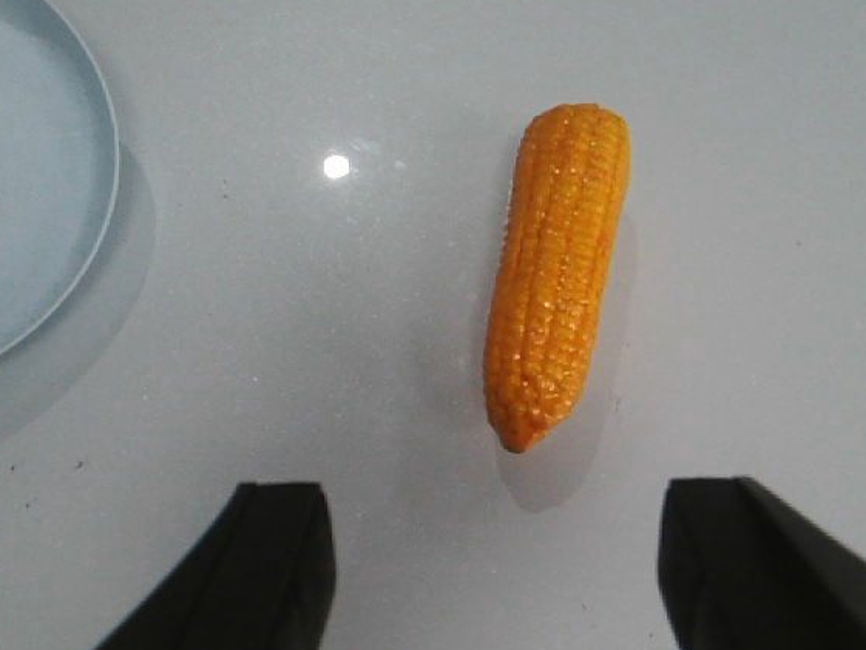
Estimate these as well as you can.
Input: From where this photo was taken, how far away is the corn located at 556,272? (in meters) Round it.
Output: About 0.27 m
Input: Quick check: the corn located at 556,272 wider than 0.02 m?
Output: Yes
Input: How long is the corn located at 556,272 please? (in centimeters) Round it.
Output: About 13 cm
